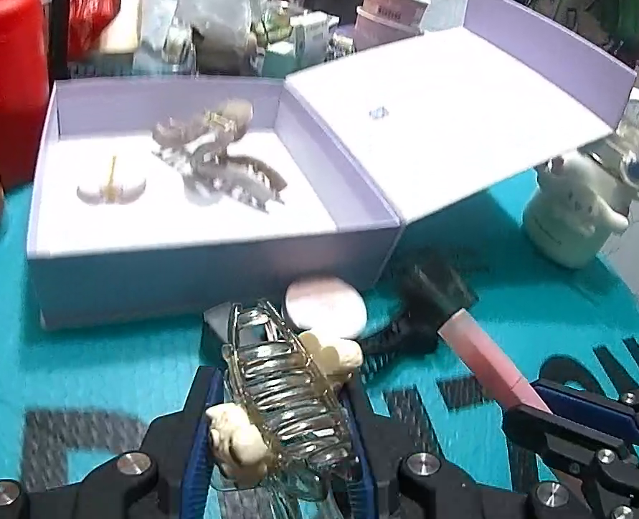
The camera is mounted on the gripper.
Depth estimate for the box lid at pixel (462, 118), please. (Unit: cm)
around 33.0 cm
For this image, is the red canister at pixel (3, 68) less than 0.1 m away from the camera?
nope
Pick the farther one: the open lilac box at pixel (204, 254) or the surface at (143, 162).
the surface at (143, 162)
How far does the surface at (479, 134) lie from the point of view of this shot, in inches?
around 12.4 in
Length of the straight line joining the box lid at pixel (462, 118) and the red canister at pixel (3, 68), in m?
around 0.349 m
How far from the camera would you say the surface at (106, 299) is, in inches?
around 8.6 in
